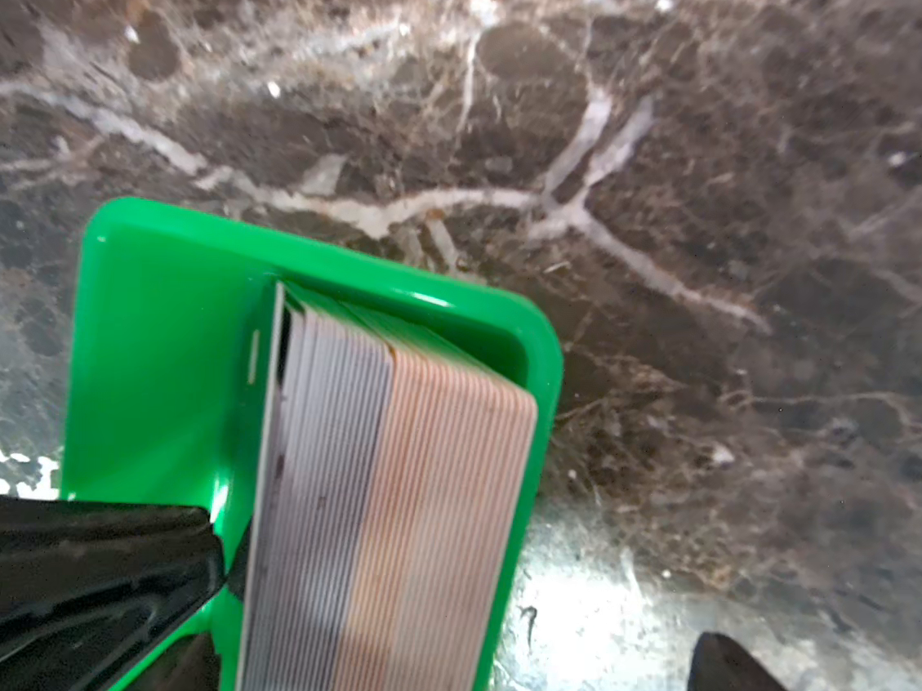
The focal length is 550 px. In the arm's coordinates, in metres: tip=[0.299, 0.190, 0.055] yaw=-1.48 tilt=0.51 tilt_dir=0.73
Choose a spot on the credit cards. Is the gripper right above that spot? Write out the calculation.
Credit cards: at (390, 523)
Spot straight below the gripper: (442, 666)
Offset right in the image ≈ -0.008 m
Offset up in the image ≈ 0.024 m
Image right, in the arm's axes = (cos(yaw), sin(yaw)) = (cos(-1.48), sin(-1.48)) = (0.091, -0.996)
Image up, in the arm's axes = (-sin(yaw), cos(yaw)) = (0.996, 0.091)
Move = offset right × image right + offset up × image up = -0.008 × (0.091, -0.996) + 0.024 × (0.996, 0.091) = (0.023, 0.010) m
Goal = tip + move = (0.299, 0.190) + (0.023, 0.010) = (0.322, 0.200) m
Length of the move = √(0.023² + 0.010²) = 0.025 m
Lined up (within 0.02 m)? 0.025 ≥ 0.02, so no
